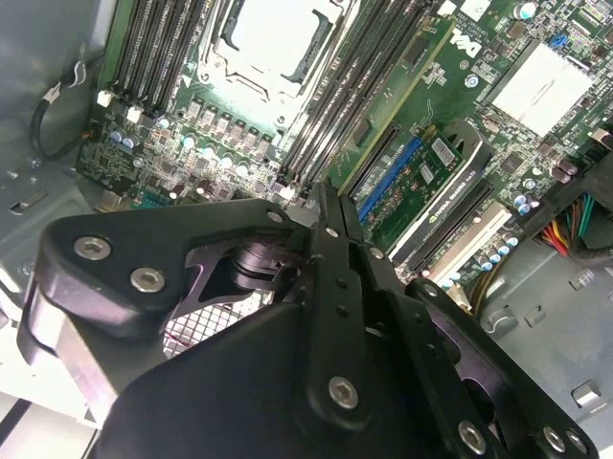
true distance the surface at 439,341 to the surface at 496,221 ... 0.214 m
the processor at pixel 272,33 distance to camera ... 0.224 m
the green card at pixel 431,173 or the surface at 362,213 farther away ... the surface at 362,213
the surface at 439,341 vs the surface at 243,277 closest ... the surface at 439,341
viewer distance to the surface at 237,334 ... 0.075 m
the surface at 599,376 z-depth ... 0.205 m
camera range to the surface at 264,165 ... 0.277 m
